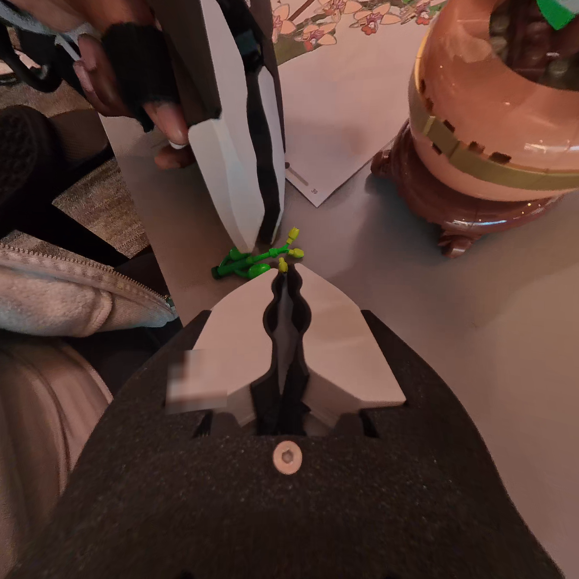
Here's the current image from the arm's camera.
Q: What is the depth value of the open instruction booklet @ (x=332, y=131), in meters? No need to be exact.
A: approximately 0.16 m
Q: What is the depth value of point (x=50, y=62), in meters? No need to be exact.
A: approximately 0.73 m
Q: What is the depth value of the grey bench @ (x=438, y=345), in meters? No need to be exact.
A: approximately 0.12 m
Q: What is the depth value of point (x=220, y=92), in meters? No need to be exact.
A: approximately 0.09 m
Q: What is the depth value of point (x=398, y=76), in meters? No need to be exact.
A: approximately 0.16 m
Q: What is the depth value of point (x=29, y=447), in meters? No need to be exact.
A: approximately 0.16 m
